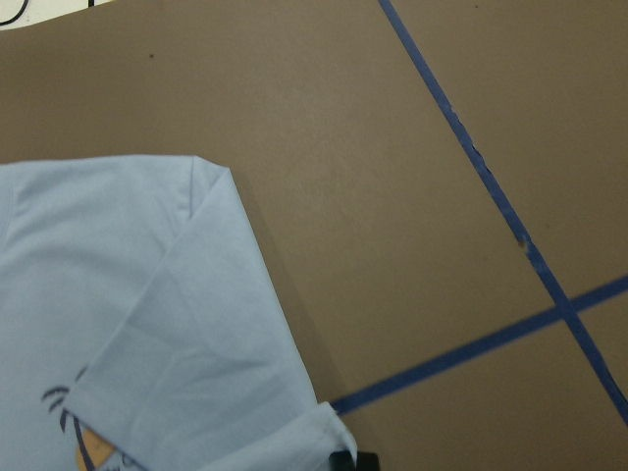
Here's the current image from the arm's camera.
Query: Which one is farther, camera-wise: the surface at (x=357, y=120) or the surface at (x=455, y=287)?
Result: surface at (x=357, y=120)
Query: Which one is farther, camera-wise: the surface at (x=301, y=21) or the surface at (x=308, y=361)?
Result: surface at (x=301, y=21)
Query: Which one is farther, camera-wise: the surface at (x=207, y=148) or the surface at (x=410, y=371)?
Result: surface at (x=207, y=148)
